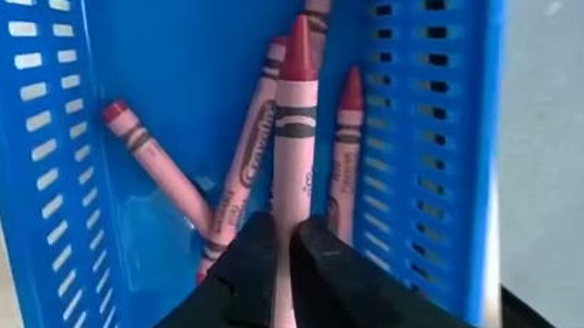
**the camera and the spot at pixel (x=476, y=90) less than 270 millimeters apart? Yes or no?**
Yes.

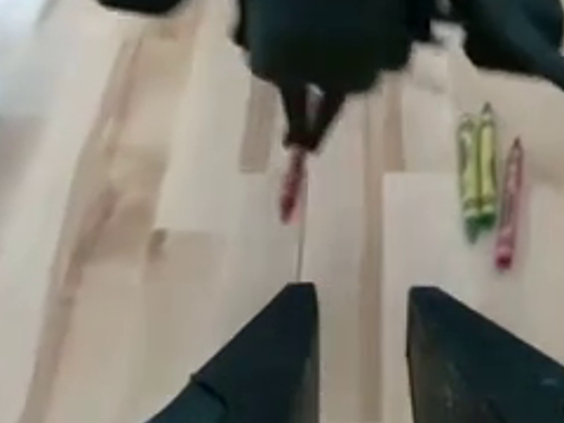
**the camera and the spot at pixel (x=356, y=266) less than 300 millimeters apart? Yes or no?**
No.

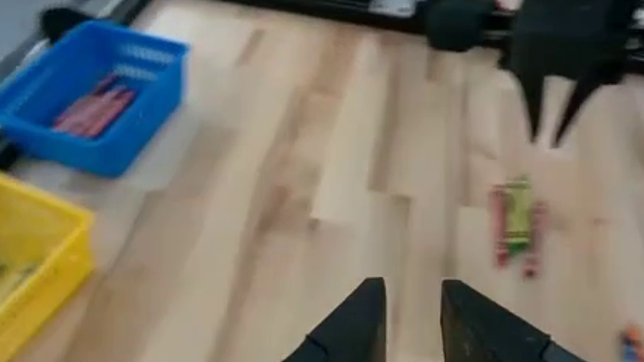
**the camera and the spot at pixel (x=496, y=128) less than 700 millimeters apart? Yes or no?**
Yes.

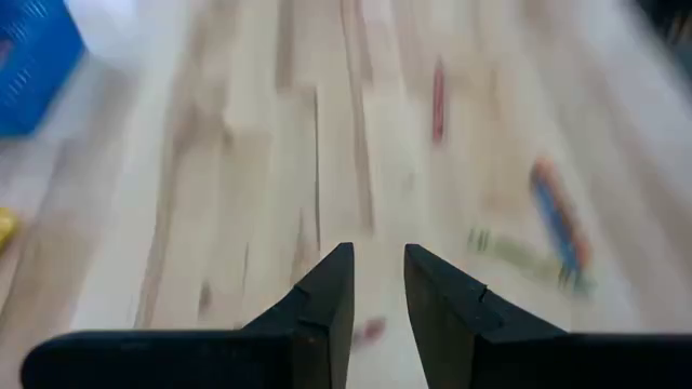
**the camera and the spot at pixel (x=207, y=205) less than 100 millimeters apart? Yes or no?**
No.

